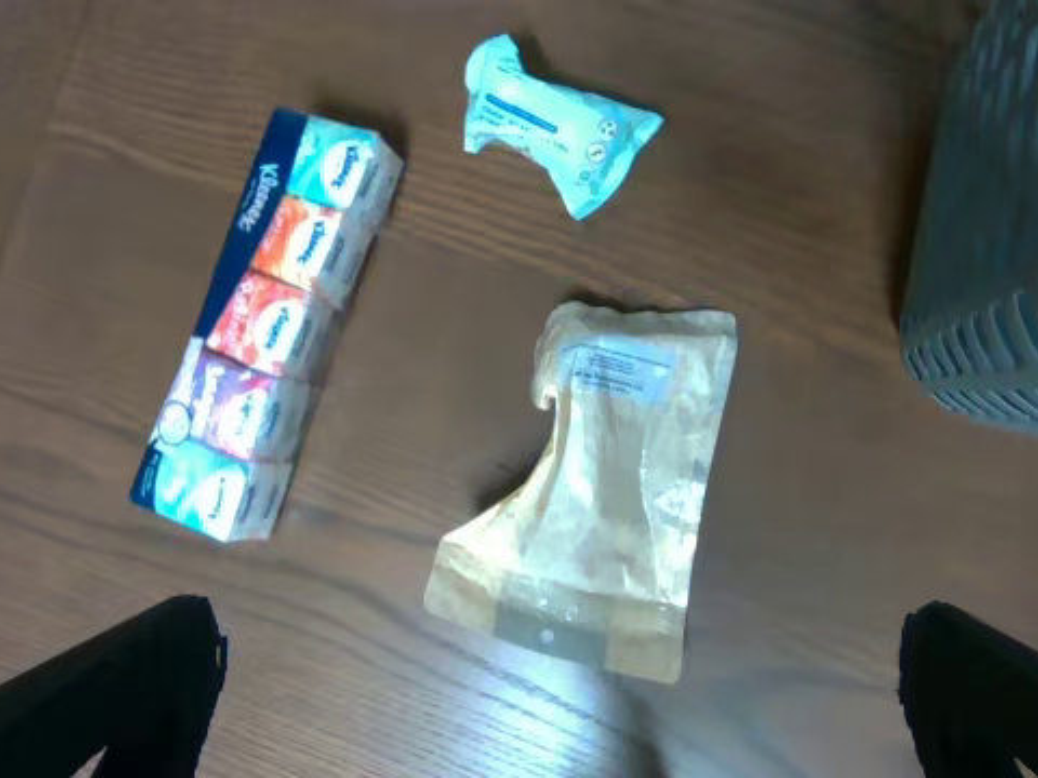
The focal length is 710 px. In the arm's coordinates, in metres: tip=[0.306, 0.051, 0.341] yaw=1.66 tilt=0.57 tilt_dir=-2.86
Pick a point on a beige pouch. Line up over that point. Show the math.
Beige pouch: at (597, 487)
Going straight down, the gripper lands at: (620, 503)
Error right in the image ≈ -0.012 m
Error up in the image ≈ 0.010 m
Image right, in the arm's axes = (cos(yaw), sin(yaw)) = (cos(1.66), sin(1.66)) = (-0.089, 0.996)
Image up, in the arm's axes = (-sin(yaw), cos(yaw)) = (-0.996, -0.089)
Move = error right × image right + error up × image up = -0.012 × (-0.089, 0.996) + 0.010 × (-0.996, -0.089) = (-0.009, -0.013) m
New position = tip + move = (0.306, 0.051) + (-0.009, -0.013) = (0.297, 0.038) m
Length of the move = √((-0.009)² + (-0.013)²) = 0.016 m
Lined up before moving (within 0.02 m)? 0.016 < 0.02, so yes
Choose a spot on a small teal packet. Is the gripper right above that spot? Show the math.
Small teal packet: at (559, 126)
Going straight down, the gripper lands at: (620, 503)
Error right in the image ≈ -0.037 m
Error up in the image ≈ 0.228 m
Image right, in the arm's axes = (cos(yaw), sin(yaw)) = (cos(1.66), sin(1.66)) = (-0.089, 0.996)
Image up, in the arm's axes = (-sin(yaw), cos(yaw)) = (-0.996, -0.089)
Move = error right × image right + error up × image up = -0.037 × (-0.089, 0.996) + 0.228 × (-0.996, -0.089) = (-0.224, -0.057) m
New position = tip + move = (0.306, 0.051) + (-0.224, -0.057) = (0.082, -0.006) m
Length of the move = √((-0.224)² + (-0.057)²) = 0.231 m
Lined up (within 0.02 m)? 0.231 ≥ 0.02, so no
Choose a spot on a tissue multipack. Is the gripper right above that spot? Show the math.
Tissue multipack: at (273, 325)
Going straight down, the gripper lands at: (620, 503)
Error right in the image ≈ -0.207 m
Error up in the image ≈ 0.105 m
Image right, in the arm's axes = (cos(yaw), sin(yaw)) = (cos(1.66), sin(1.66)) = (-0.089, 0.996)
Image up, in the arm's axes = (-sin(yaw), cos(yaw)) = (-0.996, -0.089)
Move = error right × image right + error up × image up = -0.207 × (-0.089, 0.996) + 0.105 × (-0.996, -0.089) = (-0.086, -0.216) m
New position = tip + move = (0.306, 0.051) + (-0.086, -0.216) = (0.220, -0.165) m
Length of the move = √((-0.086)² + (-0.216)²) = 0.232 m
Lined up (within 0.02 m)? 0.232 ≥ 0.02, so no
